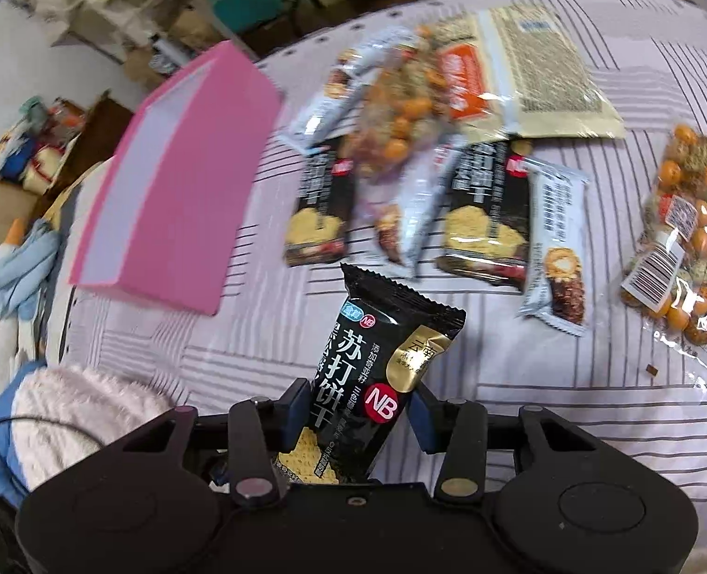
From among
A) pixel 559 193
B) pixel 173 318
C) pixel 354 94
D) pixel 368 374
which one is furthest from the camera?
pixel 173 318

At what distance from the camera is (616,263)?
16.1 cm

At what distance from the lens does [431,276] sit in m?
0.217

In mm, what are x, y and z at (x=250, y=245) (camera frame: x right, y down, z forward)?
(-95, -39, 313)

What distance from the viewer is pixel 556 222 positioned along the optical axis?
173 mm

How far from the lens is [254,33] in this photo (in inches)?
44.93

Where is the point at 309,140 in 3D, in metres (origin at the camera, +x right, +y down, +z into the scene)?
(-0.041, -0.136, 0.302)

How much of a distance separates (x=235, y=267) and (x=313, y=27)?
1469 mm

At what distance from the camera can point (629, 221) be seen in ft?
0.531

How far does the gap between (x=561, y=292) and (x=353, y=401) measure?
124 millimetres

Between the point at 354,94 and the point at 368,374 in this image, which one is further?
the point at 354,94

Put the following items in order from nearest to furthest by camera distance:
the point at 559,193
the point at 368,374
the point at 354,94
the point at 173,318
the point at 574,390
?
1. the point at 368,374
2. the point at 574,390
3. the point at 559,193
4. the point at 354,94
5. the point at 173,318

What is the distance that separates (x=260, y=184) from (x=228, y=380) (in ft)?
0.631

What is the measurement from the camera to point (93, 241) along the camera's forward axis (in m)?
0.355

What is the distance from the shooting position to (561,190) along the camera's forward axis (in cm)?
18.1

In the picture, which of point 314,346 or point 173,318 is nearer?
point 314,346

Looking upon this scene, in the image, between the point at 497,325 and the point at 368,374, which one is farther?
the point at 497,325

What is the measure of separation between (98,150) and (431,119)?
136.7cm

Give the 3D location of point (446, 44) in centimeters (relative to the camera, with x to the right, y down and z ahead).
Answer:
(7.3, -19.5, 22.3)

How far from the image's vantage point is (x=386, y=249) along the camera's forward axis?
22.1 centimetres

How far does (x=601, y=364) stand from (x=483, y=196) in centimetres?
12.2

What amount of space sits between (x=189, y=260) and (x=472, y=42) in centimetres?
29.4

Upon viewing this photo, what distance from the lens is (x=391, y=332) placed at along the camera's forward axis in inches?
4.72
